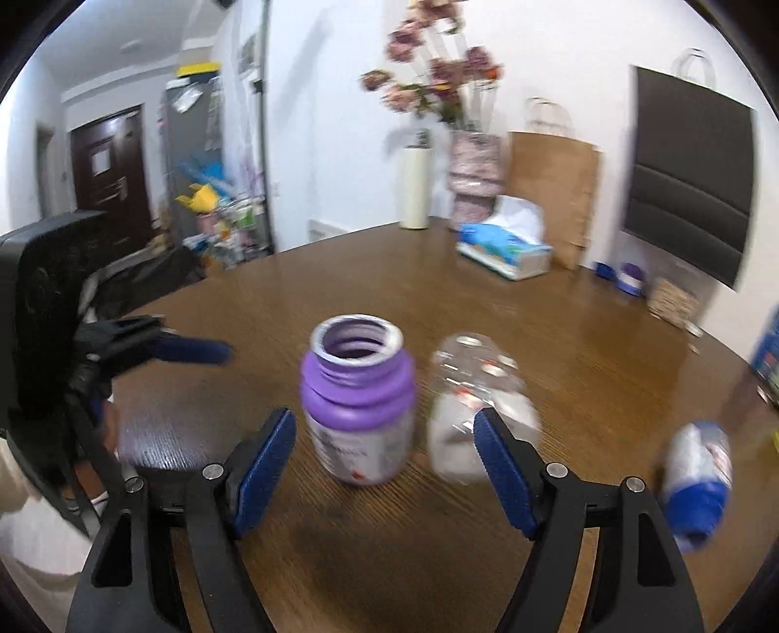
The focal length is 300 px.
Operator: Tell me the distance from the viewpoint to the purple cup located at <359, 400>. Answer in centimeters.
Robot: 13.4 cm
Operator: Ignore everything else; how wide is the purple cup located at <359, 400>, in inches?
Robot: 2.3 in
